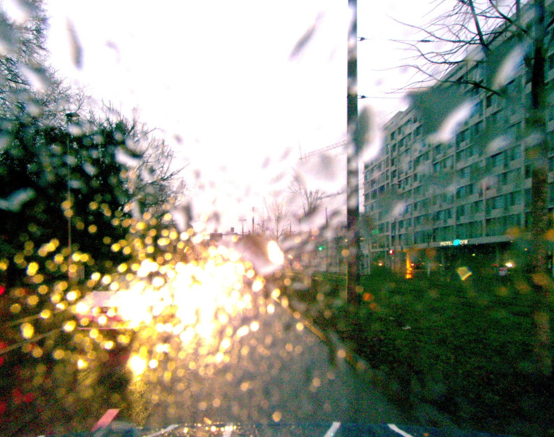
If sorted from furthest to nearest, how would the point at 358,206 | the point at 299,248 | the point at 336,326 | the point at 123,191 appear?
the point at 299,248, the point at 123,191, the point at 358,206, the point at 336,326

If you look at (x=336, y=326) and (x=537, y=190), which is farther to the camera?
(x=537, y=190)

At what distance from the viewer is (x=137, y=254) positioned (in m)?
25.8

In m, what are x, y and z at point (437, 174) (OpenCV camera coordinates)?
(26.68, -6.95, 60.69)

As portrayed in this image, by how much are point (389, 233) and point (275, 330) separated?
77.0 m

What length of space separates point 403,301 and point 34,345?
469 inches

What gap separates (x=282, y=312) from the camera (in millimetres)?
10064

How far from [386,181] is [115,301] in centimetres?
8247

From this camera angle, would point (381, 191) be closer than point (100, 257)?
No

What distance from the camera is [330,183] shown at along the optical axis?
535 inches

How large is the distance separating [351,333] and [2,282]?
13.1 meters

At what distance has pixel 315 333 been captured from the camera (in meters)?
6.83

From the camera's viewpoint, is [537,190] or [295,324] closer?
[295,324]

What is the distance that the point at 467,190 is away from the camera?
175 feet

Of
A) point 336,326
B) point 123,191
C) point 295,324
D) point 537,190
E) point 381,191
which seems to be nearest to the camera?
point 336,326

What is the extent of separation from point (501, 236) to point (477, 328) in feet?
149

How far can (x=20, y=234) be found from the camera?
10856mm

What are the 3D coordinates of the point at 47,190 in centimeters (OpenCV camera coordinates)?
(-1007, -129, 1276)

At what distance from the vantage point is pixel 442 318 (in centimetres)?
893

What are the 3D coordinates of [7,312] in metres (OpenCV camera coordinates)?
(-8.64, 2.93, 8.60)

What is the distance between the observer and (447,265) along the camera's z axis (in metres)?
59.4

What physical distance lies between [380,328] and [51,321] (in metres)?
11.8

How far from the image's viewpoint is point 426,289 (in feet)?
57.0
